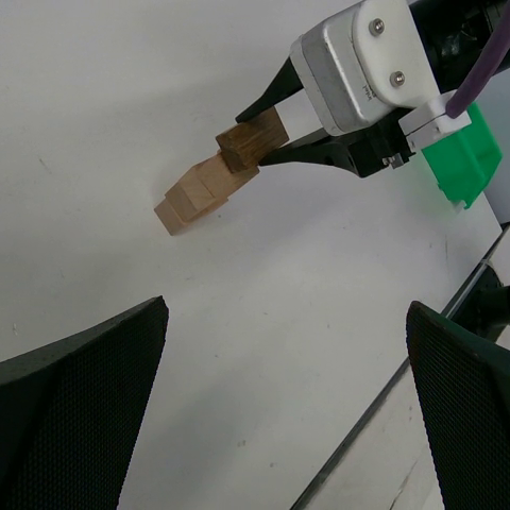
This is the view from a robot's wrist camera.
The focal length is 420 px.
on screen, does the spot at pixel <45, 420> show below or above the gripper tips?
below
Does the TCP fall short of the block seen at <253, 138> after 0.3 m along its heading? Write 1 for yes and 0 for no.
0
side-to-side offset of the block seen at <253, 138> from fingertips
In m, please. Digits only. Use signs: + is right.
-0.031
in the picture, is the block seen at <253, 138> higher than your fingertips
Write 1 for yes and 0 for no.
1
